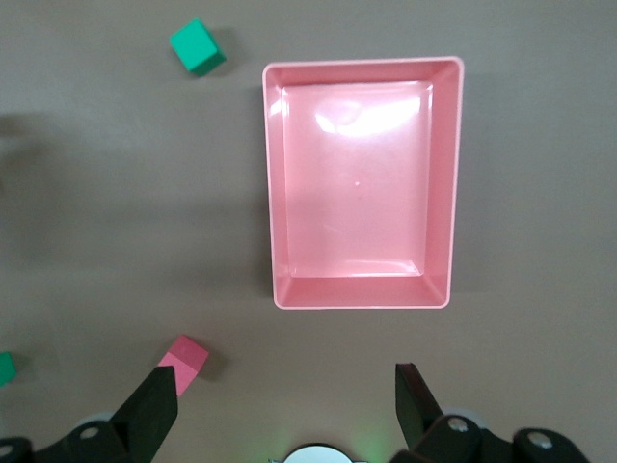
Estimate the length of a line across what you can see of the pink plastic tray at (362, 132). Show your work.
Actual size ≈ 32.4 cm
Edge pixels: (363, 60), (365, 306)
Size in the image = sqrt((365 - 363)^2 + (306 - 60)^2) = 246 px
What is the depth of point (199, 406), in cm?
69.1
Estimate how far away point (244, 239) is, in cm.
60.6
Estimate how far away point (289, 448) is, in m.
0.703
